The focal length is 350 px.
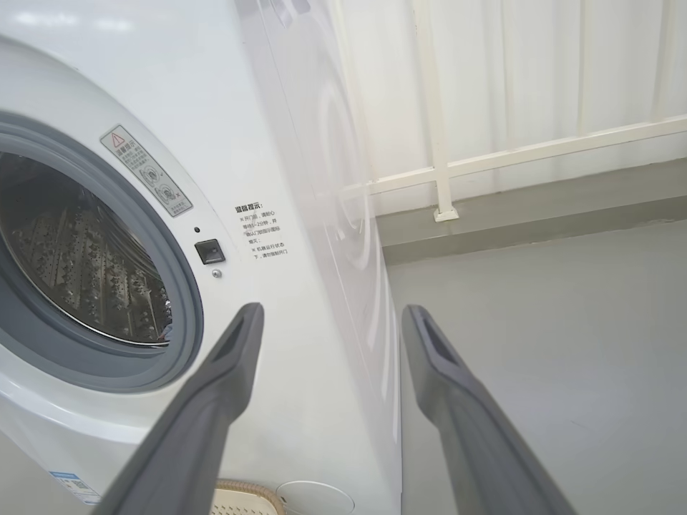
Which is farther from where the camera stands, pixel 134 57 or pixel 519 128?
pixel 519 128

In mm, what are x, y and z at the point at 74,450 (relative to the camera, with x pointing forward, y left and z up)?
(478, 411, -294)

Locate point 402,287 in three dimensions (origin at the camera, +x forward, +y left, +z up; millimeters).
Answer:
(1051, -174, -89)

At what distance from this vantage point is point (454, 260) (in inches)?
43.76

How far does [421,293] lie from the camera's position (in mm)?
991

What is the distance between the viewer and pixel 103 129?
0.885ft

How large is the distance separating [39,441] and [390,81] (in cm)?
119.8

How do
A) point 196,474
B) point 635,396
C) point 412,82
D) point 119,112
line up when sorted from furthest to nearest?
point 412,82 > point 635,396 > point 119,112 > point 196,474

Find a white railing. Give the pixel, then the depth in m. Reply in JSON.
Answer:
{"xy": [581, 136], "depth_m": 1.099}

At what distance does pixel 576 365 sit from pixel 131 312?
2.828 feet

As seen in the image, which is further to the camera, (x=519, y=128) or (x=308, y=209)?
(x=519, y=128)

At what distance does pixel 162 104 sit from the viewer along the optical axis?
0.238 metres

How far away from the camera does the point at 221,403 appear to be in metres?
0.071

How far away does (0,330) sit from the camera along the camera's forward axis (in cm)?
40.1

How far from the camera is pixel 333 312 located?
0.308 m

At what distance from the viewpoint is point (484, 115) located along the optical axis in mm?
1124

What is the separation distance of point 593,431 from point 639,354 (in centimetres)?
20.7

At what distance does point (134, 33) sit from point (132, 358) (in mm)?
403
